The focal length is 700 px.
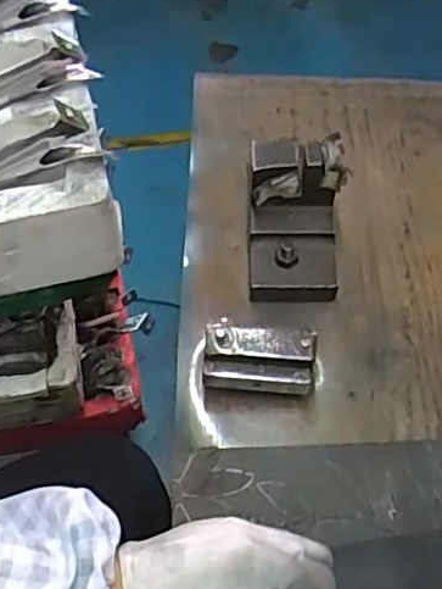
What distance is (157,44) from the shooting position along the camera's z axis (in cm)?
184.2

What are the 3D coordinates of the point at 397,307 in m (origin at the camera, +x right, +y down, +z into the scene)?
(0.129, 0.010, 0.524)

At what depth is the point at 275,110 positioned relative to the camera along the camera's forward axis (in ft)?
2.031

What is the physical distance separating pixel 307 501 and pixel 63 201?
0.241 meters

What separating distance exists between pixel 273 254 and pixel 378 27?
150.5cm

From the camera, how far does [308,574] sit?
1.153 feet

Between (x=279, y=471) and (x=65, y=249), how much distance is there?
20.1 cm

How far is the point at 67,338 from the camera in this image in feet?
2.086

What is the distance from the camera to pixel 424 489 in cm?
44.8

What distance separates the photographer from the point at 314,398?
1.572 ft

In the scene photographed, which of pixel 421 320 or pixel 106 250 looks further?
pixel 421 320

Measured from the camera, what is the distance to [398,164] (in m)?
0.592

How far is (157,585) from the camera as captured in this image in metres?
0.342

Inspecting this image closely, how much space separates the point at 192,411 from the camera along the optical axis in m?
0.470

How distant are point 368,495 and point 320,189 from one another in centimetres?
21.6

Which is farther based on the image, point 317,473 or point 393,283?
point 393,283

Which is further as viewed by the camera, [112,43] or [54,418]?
[112,43]

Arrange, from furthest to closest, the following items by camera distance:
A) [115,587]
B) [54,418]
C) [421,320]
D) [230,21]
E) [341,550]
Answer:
[230,21], [54,418], [421,320], [341,550], [115,587]

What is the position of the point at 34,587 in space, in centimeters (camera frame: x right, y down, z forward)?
(-9.2, 14.4, 33.4)

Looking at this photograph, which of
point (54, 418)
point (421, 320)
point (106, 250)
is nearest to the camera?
point (106, 250)

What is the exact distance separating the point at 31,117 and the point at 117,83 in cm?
147.3

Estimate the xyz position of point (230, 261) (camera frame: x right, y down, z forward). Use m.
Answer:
(0.007, -0.024, 0.527)

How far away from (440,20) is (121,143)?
2.830 ft
